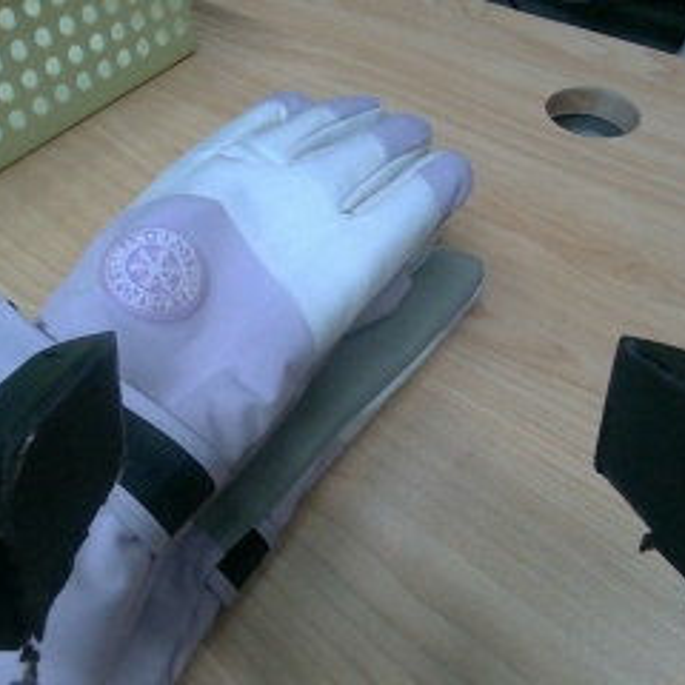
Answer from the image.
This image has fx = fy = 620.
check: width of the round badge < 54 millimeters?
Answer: Yep
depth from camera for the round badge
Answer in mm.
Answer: It's roughly 177 millimeters from the lens.
